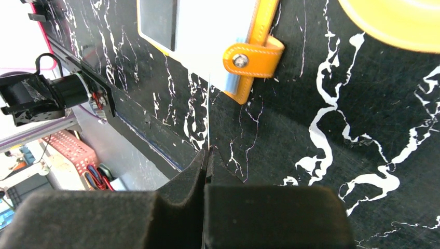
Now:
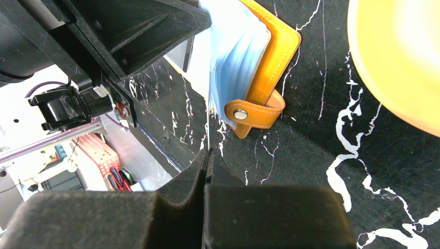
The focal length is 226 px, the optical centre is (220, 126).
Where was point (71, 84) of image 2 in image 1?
[40, 73]
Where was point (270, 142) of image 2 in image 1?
[254, 108]
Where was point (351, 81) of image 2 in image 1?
[328, 33]
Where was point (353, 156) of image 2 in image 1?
[333, 108]
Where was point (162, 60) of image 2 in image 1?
[142, 39]
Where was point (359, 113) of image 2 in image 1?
[337, 64]
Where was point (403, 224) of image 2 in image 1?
[379, 167]
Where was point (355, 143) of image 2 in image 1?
[334, 95]
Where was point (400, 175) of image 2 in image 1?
[375, 118]
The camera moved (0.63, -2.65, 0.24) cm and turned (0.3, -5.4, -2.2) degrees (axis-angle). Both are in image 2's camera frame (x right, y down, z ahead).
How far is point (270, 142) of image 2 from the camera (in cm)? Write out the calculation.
In image 1: (254, 108)
Lens distortion: small
Without the rotation = (254, 108) rotated by (-0.3, 5.4, 2.2) degrees = (277, 111)
Parallax in y = 111 - 142 = -31 px
Pixels from centre = 111 - 126 = -15 px
Depth = (focal length · move down - pixels from centre · move ahead) / parallax = (226 · (-2.65) - (-15) · 0.24) / (-31) = (-598.9 - (-3.6)) / (-31) = -595.3 / (-31) = 19.2 cm
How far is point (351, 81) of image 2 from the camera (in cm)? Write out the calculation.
In image 1: (328, 33)
Lens distortion: small
Without the rotation = (328, 33) rotated by (-0.3, 5.4, 2.2) degrees = (359, 34)
Parallax in y = 34 - 81 = -47 px
Pixels from centre = 34 - 126 = -92 px
Depth = (focal length · move down - pixels from centre · move ahead) / parallax = (226 · (-2.65) - (-92) · 0.24) / (-47) = (-598.9 - (-22.08)) / (-47) = -576.82 / (-47) = 12.3 cm
